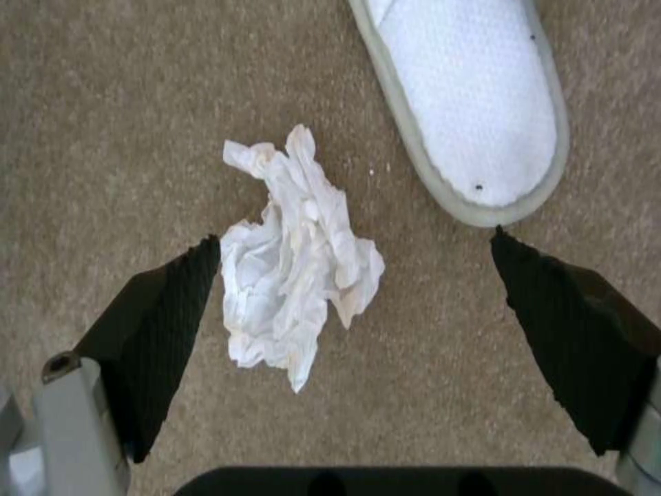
From the viewpoint of this shot, is the spot at pixel 173,226 under 10 cm away?
Answer:
nope
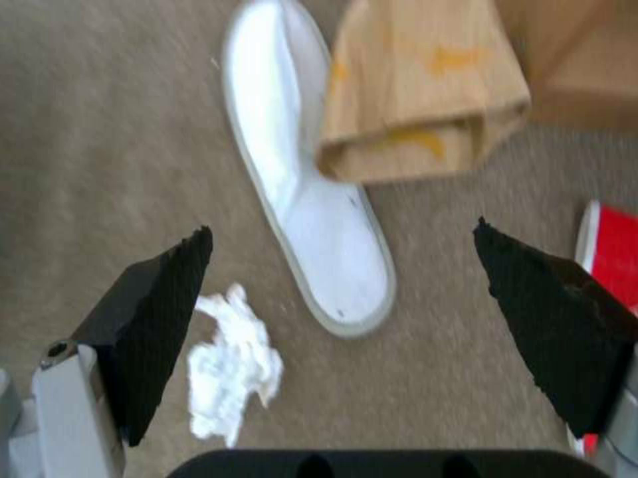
From the viewpoint of this shot, is the white slipper at 313,199 under 80 cm away?
Answer:
yep
